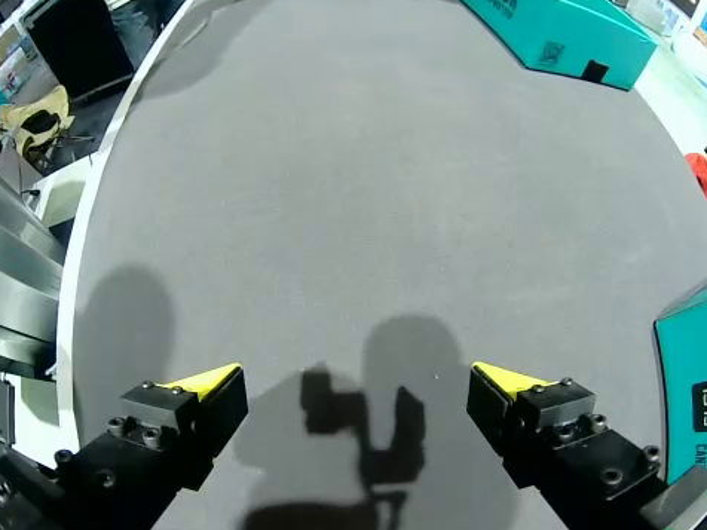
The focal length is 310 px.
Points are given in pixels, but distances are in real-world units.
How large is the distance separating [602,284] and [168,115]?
0.545m

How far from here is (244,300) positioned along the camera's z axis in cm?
24.1

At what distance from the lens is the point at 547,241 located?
0.838 ft

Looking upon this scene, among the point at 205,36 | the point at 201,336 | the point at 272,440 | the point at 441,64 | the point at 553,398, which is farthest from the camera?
the point at 205,36

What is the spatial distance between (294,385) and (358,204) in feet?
0.520

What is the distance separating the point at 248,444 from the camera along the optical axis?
0.654 ft

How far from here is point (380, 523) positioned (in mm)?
175

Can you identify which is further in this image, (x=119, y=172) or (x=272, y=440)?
(x=119, y=172)

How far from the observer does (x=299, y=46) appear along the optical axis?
375mm

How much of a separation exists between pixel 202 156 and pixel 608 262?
443mm

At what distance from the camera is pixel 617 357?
0.211 meters

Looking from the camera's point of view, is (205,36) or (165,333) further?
(205,36)

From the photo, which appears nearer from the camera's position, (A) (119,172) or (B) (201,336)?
(B) (201,336)

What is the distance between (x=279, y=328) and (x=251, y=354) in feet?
0.098

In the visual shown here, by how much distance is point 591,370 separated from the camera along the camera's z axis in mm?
209

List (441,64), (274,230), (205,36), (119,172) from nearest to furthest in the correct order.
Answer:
(274,230), (119,172), (441,64), (205,36)

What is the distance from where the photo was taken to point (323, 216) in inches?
10.52

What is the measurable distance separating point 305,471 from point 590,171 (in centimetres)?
42.4

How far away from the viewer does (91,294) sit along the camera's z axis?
24.4 cm

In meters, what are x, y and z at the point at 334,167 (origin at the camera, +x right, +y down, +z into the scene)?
(-0.018, -0.092, 0.286)

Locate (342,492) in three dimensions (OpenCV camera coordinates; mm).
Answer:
(-9, 166, 186)

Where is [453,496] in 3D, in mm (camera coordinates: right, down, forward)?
(74, 175, 181)

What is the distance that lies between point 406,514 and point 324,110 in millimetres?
389
